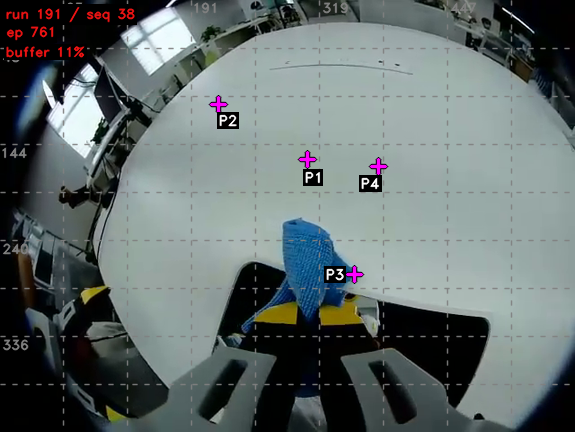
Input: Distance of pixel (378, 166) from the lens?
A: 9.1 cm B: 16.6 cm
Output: B
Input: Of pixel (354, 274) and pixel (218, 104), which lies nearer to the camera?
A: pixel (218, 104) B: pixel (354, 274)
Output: B
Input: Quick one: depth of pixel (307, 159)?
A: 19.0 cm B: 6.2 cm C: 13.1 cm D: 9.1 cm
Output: A
